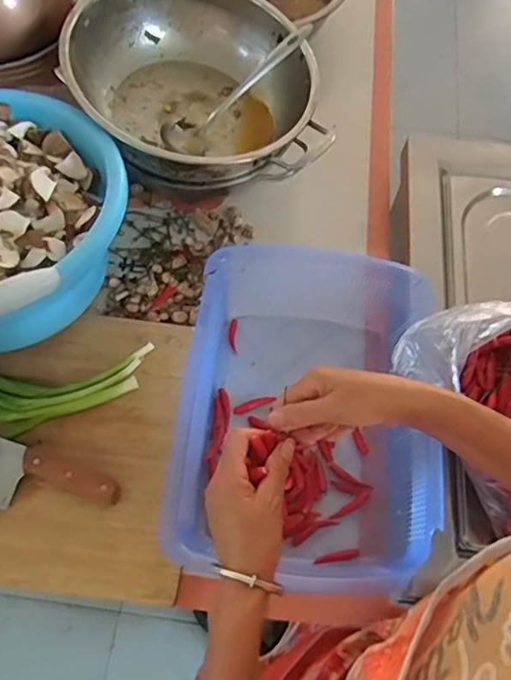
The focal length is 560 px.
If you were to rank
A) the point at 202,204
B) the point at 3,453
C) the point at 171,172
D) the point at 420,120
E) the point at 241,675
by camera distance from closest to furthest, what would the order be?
the point at 241,675 < the point at 3,453 < the point at 171,172 < the point at 202,204 < the point at 420,120

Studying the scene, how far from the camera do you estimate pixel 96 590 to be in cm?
59.4

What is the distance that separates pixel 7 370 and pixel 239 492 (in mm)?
401

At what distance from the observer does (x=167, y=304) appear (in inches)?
29.27

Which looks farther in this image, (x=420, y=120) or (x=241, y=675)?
(x=420, y=120)

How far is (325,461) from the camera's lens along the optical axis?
68.0cm

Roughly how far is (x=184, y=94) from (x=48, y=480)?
576mm

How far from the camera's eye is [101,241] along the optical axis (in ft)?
2.068

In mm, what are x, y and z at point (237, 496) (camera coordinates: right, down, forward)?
(-14, 118, 421)

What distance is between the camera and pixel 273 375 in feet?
2.404

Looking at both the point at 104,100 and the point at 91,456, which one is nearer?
the point at 91,456

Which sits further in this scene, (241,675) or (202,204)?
(202,204)

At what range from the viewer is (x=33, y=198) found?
0.630 meters

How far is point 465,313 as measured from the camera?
0.532 meters

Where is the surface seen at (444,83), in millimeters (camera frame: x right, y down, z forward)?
(618, -843, 1831)

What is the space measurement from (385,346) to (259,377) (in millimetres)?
178

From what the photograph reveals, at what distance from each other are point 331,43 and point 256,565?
3.345 feet

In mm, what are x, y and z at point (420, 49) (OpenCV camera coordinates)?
(529, -932, 1794)

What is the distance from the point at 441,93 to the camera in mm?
1836

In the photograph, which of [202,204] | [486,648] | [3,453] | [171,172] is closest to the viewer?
[486,648]

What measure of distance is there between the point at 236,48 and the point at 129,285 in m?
0.396

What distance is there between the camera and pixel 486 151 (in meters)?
0.815

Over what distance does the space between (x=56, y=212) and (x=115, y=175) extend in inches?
3.10
